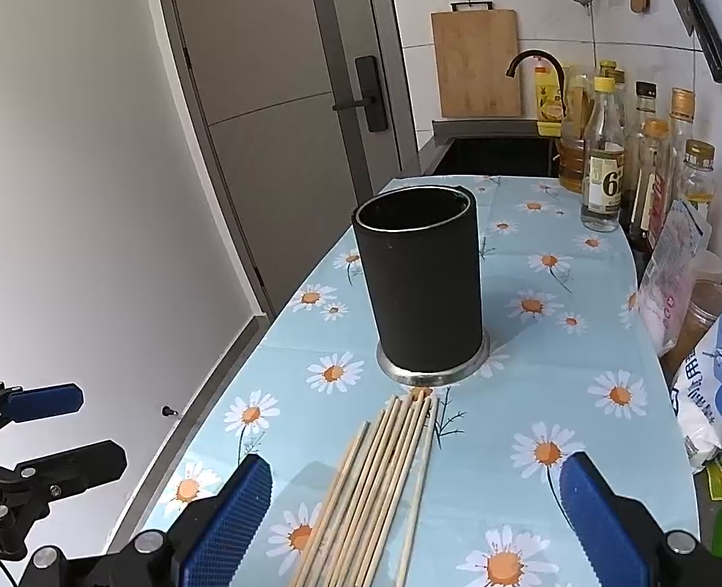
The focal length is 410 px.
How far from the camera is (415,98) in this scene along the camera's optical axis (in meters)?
1.258

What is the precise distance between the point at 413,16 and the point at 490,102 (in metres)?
0.382

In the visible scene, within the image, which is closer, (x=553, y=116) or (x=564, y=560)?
(x=564, y=560)

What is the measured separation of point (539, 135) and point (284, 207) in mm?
1063

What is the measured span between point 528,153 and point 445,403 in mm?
1043

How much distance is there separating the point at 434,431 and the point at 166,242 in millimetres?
1570

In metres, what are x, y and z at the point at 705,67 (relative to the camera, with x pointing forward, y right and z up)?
(0.299, 0.387, 0.297)

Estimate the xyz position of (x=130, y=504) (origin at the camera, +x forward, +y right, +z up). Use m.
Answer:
(1.290, -0.962, -0.788)

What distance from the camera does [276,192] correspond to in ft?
5.527

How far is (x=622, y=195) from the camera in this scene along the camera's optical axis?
1.760 ft

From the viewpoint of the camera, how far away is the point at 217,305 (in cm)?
189.5

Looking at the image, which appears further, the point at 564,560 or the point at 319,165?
the point at 319,165

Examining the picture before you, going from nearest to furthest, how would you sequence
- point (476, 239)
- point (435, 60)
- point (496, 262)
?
point (476, 239), point (496, 262), point (435, 60)

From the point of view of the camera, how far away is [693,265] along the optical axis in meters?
0.257

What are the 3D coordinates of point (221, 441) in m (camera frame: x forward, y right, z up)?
(0.384, -0.148, -0.147)

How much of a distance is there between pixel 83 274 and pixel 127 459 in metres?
0.731

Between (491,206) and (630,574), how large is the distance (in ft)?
2.330

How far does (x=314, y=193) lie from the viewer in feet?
5.357

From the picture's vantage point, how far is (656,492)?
223 millimetres

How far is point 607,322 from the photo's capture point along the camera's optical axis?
0.400 metres

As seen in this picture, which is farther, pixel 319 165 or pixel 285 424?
pixel 319 165

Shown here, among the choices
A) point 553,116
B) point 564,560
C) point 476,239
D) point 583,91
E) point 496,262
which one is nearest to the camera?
point 564,560

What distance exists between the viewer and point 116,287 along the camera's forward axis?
1352 mm
